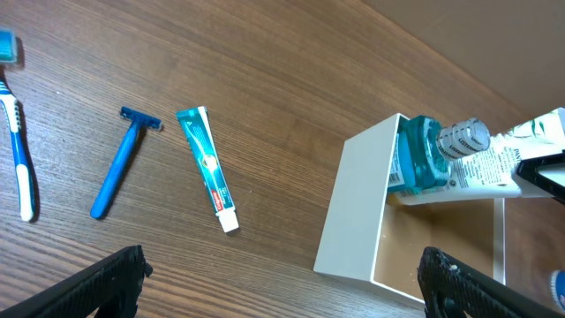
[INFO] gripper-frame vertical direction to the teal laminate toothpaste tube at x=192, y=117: down
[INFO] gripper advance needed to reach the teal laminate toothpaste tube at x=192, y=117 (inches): 9.3
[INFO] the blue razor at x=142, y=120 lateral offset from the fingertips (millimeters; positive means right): -146
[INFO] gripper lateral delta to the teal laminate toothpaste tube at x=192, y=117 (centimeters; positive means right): -10.1
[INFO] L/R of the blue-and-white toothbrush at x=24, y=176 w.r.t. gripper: left
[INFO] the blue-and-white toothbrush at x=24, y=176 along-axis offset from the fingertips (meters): 0.143
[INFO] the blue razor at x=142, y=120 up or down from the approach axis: down
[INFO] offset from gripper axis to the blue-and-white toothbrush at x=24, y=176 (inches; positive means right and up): [-8.8, -1.9]
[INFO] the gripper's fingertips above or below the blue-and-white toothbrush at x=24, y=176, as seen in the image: below
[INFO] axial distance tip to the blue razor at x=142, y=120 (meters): 0.213
